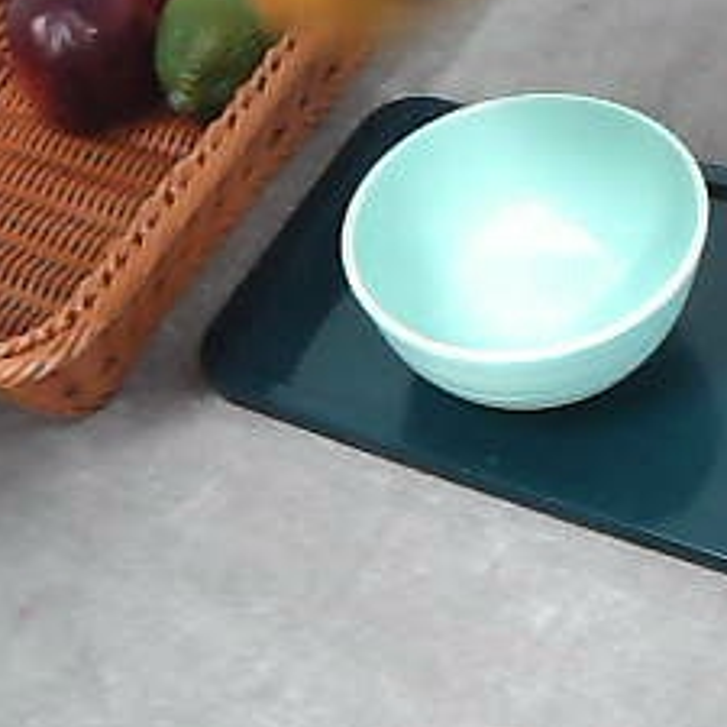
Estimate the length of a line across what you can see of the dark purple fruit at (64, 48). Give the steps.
True span ≈ 5.5 cm
Edge pixels: (12, 51), (154, 44)
Span in the image = √((154 − 12)² + (51 − 44)²) = 142 px
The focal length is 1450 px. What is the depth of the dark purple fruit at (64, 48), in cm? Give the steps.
Distance from the camera = focal length × true span ÷ span in the image = 1450 × 5.5 ÷ 142 = 56.2 cm
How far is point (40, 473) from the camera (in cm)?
52.5
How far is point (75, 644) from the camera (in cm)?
48.2
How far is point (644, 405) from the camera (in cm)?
49.8
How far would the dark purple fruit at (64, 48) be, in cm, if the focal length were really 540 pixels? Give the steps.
Distance from the camera = focal length × true span ÷ span in the image = 540 × 5.5 ÷ 142 = 20.9 cm
